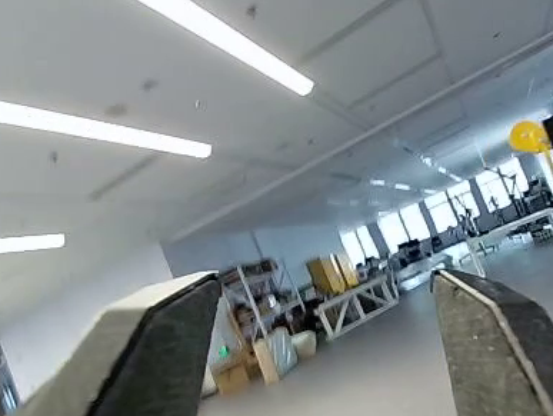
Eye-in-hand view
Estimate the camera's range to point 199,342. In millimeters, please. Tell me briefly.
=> I'd say 88 millimeters.
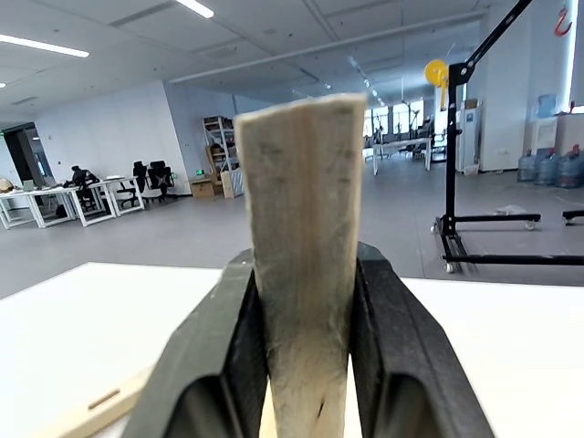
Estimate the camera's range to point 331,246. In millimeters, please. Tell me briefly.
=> I'd say 62 millimeters.
